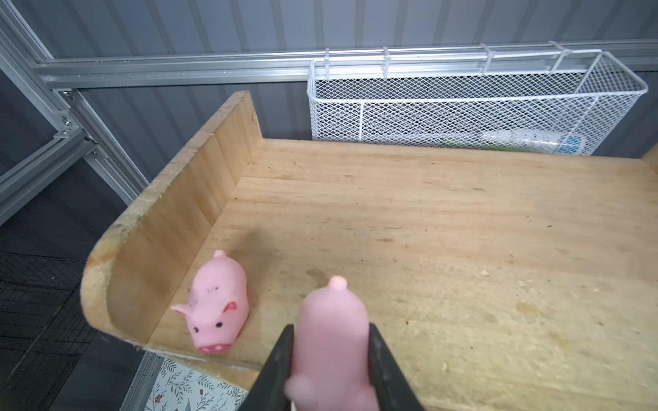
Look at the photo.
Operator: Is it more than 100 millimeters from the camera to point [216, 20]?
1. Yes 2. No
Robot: 1
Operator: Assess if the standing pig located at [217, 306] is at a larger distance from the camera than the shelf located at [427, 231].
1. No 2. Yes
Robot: 1
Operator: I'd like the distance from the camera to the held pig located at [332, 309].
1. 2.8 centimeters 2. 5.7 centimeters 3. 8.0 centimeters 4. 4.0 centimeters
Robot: 3
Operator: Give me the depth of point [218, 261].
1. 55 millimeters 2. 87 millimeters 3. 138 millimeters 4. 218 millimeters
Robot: 3
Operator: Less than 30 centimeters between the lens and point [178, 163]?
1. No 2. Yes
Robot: 2
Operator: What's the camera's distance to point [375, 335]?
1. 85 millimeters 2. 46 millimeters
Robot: 1
